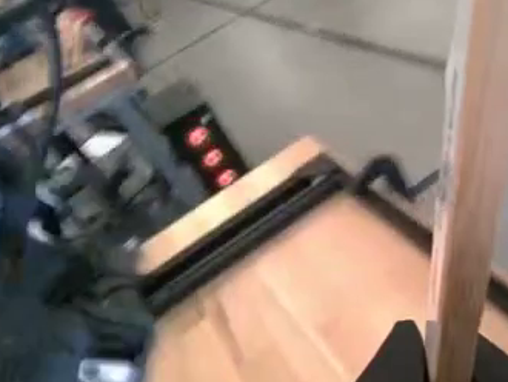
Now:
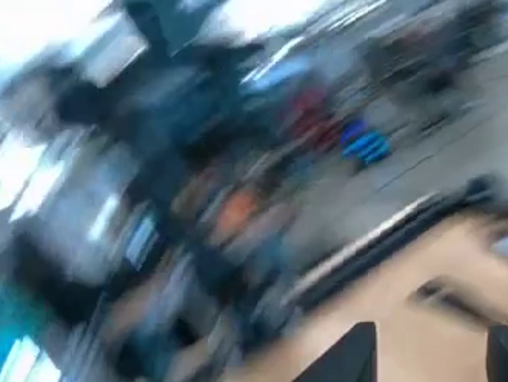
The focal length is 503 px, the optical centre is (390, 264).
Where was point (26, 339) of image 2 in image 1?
out of view
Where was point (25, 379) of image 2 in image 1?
out of view
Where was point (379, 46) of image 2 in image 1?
out of view
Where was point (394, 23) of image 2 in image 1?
out of view
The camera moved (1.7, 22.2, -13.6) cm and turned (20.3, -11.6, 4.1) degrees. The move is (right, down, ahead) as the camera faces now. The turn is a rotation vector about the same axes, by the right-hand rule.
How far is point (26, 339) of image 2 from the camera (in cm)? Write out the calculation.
Match in image 1: out of view, so can't triangulate
Depth by eye ~ 58.7 cm
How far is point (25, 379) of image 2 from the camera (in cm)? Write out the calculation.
Match in image 1: out of view, so can't triangulate
Depth by eye ~ 57.3 cm
